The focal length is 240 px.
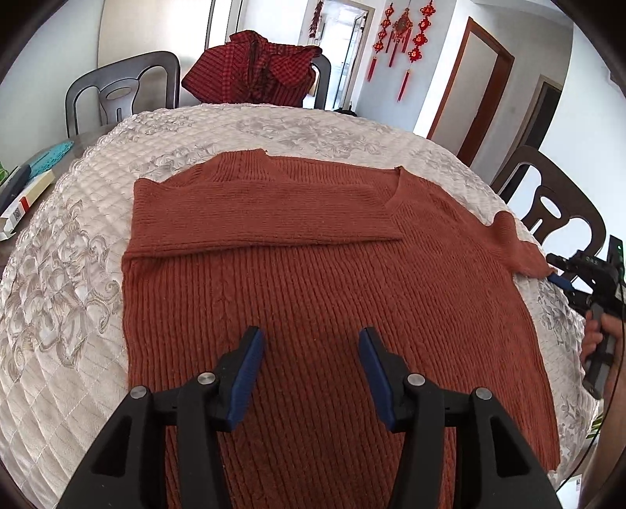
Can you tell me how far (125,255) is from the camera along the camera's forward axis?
11.4 centimetres

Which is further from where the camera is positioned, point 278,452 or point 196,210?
point 196,210

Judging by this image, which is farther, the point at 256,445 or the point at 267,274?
the point at 267,274

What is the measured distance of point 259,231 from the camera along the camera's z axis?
149 mm

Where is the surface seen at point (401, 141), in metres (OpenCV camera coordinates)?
(0.194, -0.266, 0.428)

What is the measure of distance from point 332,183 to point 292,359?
0.18 metres

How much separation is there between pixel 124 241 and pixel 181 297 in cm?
8.4

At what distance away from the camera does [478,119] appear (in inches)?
70.61

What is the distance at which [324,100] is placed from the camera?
686 mm

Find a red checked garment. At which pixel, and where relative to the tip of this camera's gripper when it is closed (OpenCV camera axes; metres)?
[254,70], offset (-0.160, -0.626, 0.396)

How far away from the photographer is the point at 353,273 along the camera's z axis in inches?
5.85

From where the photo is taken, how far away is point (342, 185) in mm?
210

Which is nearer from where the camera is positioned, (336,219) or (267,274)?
(267,274)

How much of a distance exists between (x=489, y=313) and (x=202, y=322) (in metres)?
0.20

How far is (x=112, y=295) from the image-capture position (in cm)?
11.5

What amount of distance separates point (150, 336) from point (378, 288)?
133 mm

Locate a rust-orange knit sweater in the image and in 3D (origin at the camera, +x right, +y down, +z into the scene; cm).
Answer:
(313, 273), at (0.3, 0.3, 14.3)

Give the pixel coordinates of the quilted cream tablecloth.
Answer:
[71, 242]

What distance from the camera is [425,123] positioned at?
173.4 centimetres

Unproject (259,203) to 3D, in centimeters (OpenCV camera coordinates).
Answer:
(-3.6, -4.7, 16.8)
